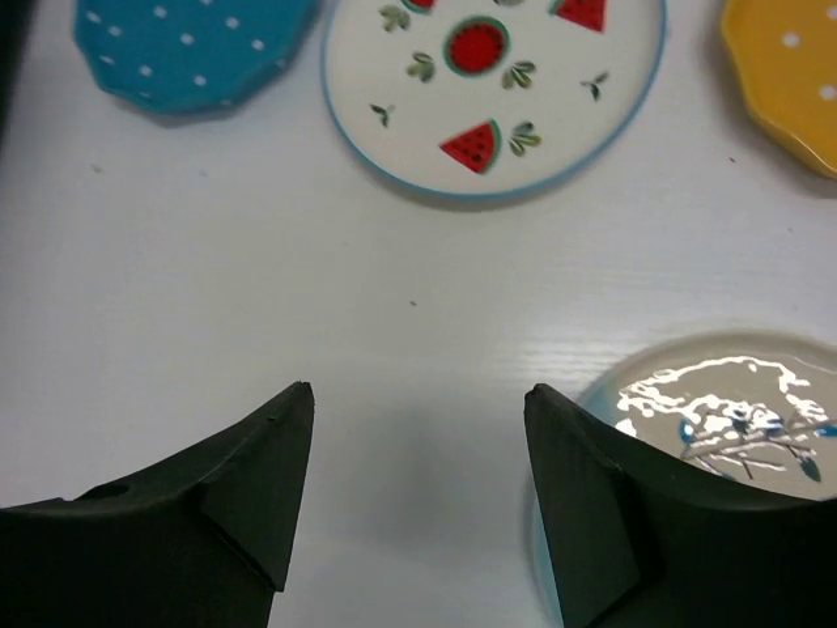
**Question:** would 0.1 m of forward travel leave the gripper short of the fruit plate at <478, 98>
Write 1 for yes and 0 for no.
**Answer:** 1

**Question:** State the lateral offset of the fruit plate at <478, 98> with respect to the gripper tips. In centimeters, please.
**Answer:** 3.6 cm right

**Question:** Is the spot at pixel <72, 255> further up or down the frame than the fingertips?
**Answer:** up

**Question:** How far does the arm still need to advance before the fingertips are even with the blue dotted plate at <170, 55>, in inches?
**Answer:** 12.0 in

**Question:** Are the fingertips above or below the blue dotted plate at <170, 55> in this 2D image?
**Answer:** below

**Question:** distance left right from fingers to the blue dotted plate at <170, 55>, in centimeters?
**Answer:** 18.0 cm left

